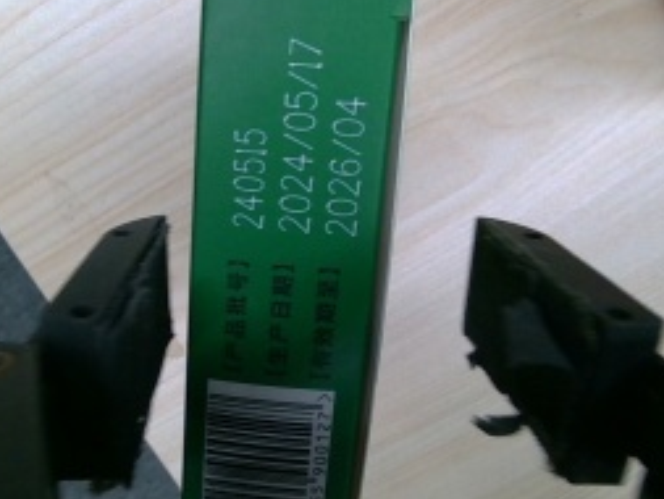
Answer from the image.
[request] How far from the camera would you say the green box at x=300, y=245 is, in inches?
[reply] 4 inches or so.
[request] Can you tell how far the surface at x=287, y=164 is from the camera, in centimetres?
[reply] Looks like 9 centimetres.
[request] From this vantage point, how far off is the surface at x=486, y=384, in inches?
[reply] Approximately 10 inches.
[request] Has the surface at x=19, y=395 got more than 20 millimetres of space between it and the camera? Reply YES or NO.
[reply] YES.
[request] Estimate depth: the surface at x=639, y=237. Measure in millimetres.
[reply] Roughly 235 millimetres from the viewpoint.
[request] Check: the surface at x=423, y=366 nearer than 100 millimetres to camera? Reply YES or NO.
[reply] NO.
